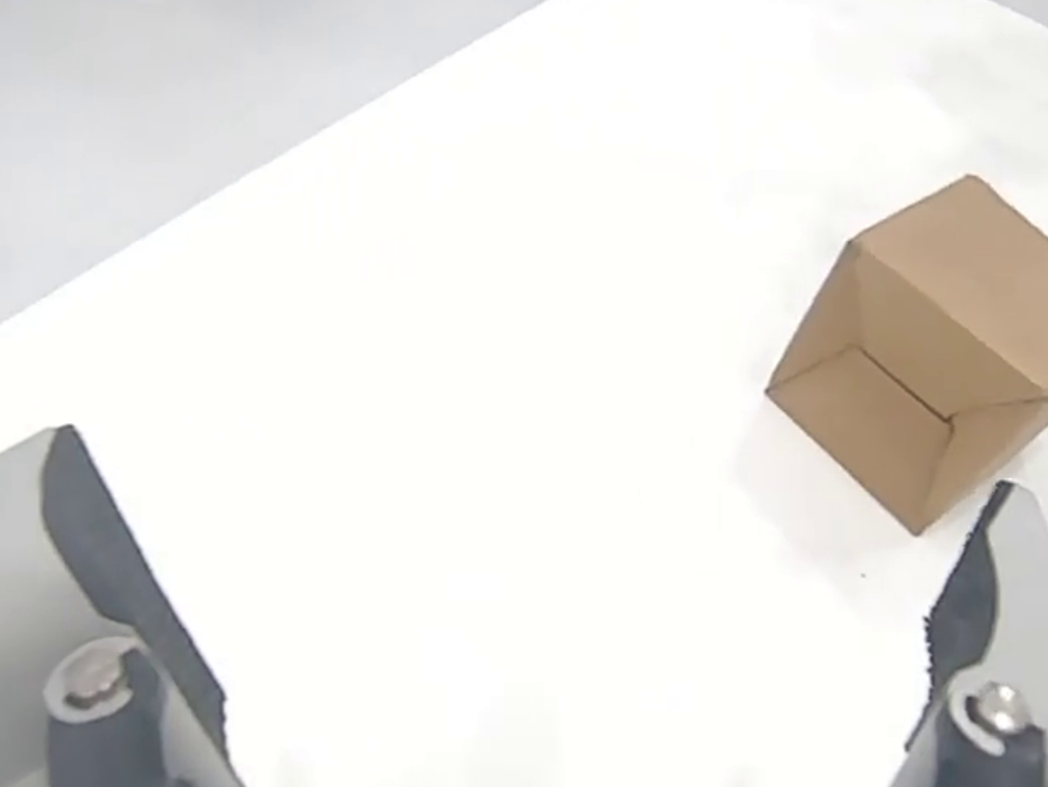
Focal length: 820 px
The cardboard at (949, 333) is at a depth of 25.6 centimetres.
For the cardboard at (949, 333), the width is 10.5 centimetres.
